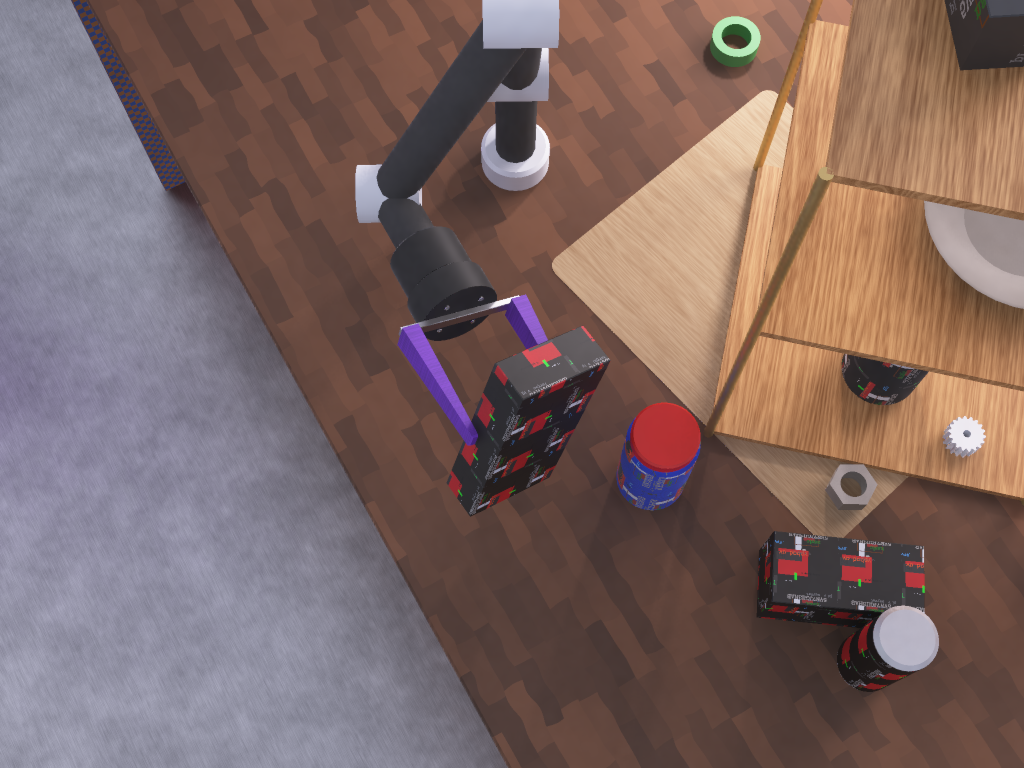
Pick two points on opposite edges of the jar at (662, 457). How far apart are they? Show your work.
Real size ≈ 6.2 cm
Edge pixels: (624, 445), (692, 467)
Apparent size = √((692 − 624)² + (467 − 445)²) = 71 px
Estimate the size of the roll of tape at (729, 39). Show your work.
Real size ≈ 5.0 cm
Edge pixels: (712, 34), (757, 48)
Apparent size = √((757 − 712)² + (48 − 34)²) = 47 px
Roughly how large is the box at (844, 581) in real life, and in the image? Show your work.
Real size ≈ 14.2 cm
Edge pixels: (758, 573), (923, 590)
Apparent size = √((923 − 758)² + (590 − 573)²) = 166 px
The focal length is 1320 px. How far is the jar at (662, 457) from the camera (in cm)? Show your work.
Distance from the camera = focal length × real size / apparent size = 1320 × 6.2 / 71 = 115.3 cm
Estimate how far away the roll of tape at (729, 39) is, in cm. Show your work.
Distance from the camera = focal length × real size / apparent size = 1320 × 5.0 / 47 = 140.4 cm
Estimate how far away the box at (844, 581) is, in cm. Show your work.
Distance from the camera = focal length × real size / apparent size = 1320 × 14.2 / 166 = 112.9 cm
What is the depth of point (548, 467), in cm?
117.3
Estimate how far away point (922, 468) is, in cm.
124.4
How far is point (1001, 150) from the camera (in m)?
0.805
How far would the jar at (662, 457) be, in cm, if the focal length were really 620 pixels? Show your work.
Distance from the camera = focal length × real size / apparent size = 620 × 6.2 / 71 = 54.1 cm
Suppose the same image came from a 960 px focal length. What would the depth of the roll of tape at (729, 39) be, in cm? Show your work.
Distance from the camera = focal length × real size / apparent size = 960 × 5.0 / 47 = 102.1 cm
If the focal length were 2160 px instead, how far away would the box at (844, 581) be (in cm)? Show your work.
Distance from the camera = focal length × real size / apparent size = 2160 × 14.2 / 166 = 184.8 cm
